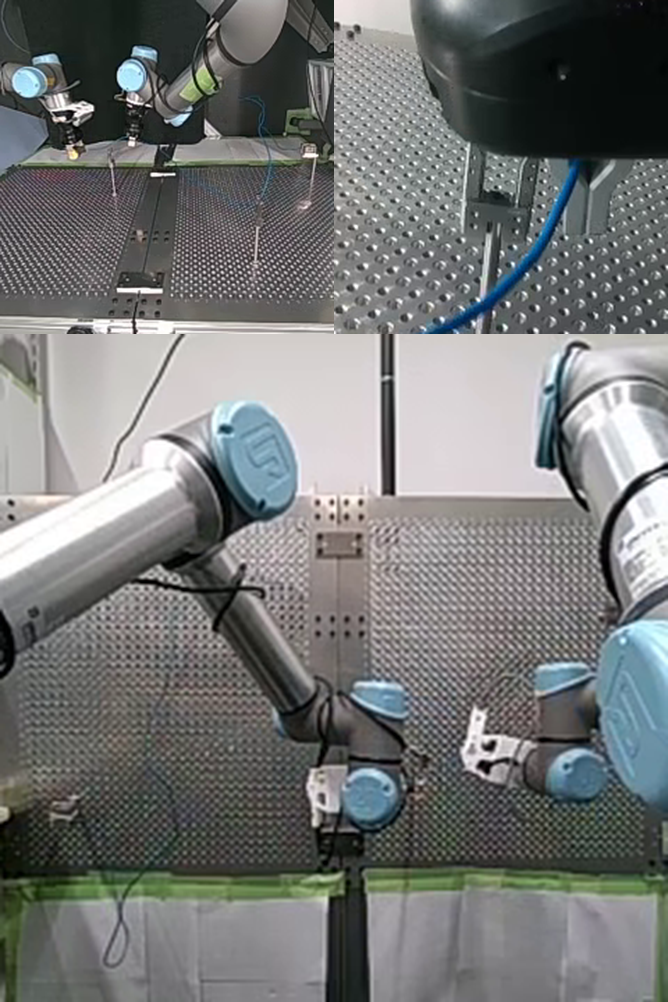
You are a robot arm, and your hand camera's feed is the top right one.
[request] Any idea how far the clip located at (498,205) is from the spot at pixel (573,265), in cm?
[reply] 17.5 cm
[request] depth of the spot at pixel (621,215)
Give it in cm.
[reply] 44.4 cm
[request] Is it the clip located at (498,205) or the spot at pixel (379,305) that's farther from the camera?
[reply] the spot at pixel (379,305)
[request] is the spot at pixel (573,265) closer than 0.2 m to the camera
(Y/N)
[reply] N
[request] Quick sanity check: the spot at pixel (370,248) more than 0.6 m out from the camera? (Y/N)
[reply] N
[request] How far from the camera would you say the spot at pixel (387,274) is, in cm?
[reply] 35.8 cm
